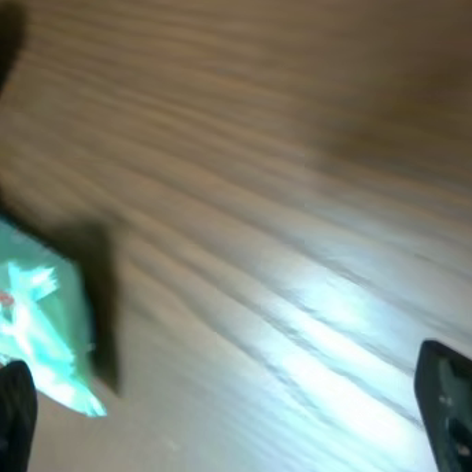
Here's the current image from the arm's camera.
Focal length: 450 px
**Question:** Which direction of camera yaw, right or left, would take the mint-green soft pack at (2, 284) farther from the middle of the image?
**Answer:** Right

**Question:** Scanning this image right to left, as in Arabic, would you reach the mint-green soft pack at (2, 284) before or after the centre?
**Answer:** After

